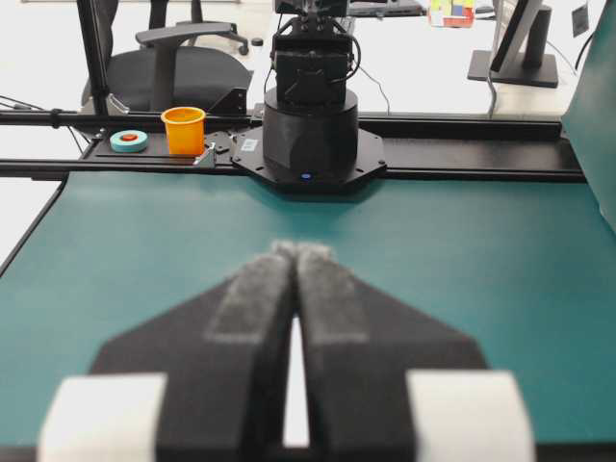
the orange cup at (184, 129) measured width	53 millimeters.
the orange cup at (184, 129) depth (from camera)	865 millimeters.
